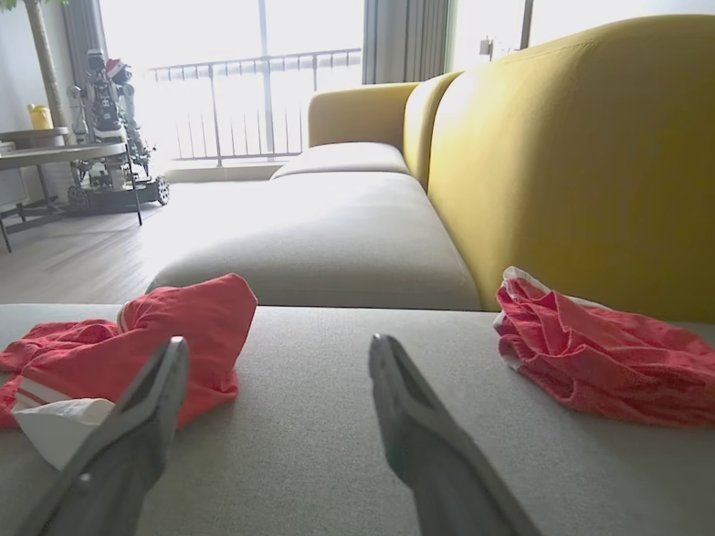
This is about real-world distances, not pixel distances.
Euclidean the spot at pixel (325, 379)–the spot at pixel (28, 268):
208.3 cm
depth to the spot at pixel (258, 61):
392.7 cm
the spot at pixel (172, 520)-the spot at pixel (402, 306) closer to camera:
The spot at pixel (172, 520)
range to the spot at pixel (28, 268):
184.5 cm
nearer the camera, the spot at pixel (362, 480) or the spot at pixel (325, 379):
The spot at pixel (362, 480)
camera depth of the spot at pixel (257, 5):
378.4 cm
